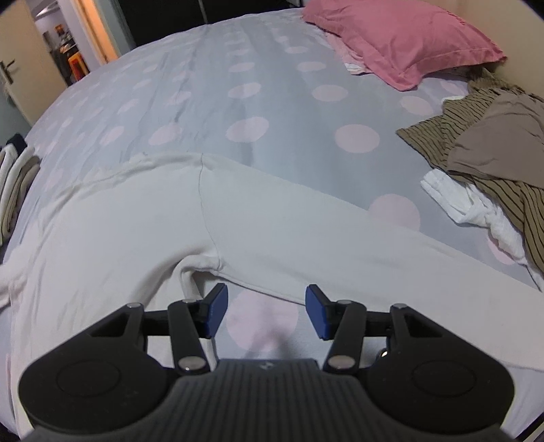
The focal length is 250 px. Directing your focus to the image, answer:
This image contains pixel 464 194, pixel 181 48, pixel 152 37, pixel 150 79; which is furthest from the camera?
pixel 152 37

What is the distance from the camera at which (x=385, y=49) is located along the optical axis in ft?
1.416

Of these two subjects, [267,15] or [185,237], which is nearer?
[185,237]

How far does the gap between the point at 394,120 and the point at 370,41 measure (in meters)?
0.296

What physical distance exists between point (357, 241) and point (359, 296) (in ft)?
0.203

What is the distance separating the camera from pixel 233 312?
241mm

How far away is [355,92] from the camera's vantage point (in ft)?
1.411

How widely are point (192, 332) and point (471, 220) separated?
33.2 centimetres

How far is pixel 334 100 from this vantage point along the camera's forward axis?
16.48 inches

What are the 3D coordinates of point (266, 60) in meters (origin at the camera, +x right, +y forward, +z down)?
(-0.004, 0.572, -0.447)

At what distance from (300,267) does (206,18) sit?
2493 millimetres

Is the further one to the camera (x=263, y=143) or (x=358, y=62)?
(x=358, y=62)

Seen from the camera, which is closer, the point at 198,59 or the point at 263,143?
the point at 263,143

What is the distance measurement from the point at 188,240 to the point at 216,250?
0.040m

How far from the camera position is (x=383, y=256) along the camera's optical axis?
0.822ft

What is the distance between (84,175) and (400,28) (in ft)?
2.619

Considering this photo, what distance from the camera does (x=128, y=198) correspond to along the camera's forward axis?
1.162 feet

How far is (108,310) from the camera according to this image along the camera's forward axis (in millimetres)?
253

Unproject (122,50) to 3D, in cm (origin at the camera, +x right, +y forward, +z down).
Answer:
(-141.5, 170.9, -172.7)

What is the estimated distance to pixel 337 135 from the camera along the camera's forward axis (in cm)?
36.2

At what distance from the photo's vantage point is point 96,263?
0.971 feet

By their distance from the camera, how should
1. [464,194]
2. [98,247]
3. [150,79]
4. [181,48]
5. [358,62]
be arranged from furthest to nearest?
1. [181,48]
2. [150,79]
3. [358,62]
4. [98,247]
5. [464,194]

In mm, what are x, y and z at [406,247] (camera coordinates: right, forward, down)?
(154, 251, 23)
